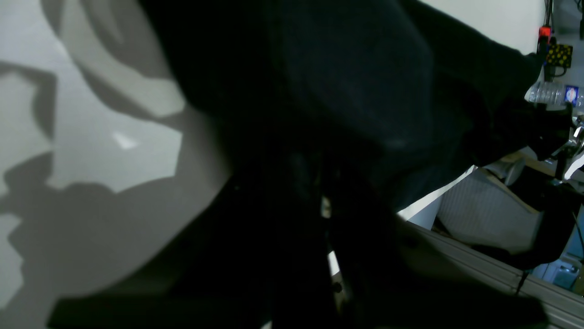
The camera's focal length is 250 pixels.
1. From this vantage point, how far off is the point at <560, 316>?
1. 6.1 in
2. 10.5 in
2
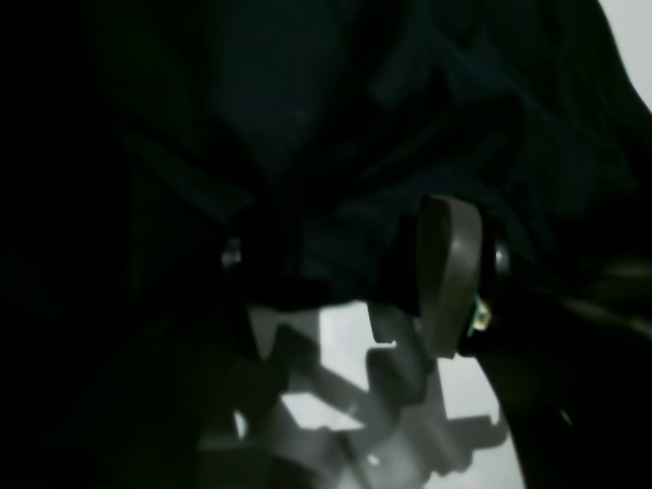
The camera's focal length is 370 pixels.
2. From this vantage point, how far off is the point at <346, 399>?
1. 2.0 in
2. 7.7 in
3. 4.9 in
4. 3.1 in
3
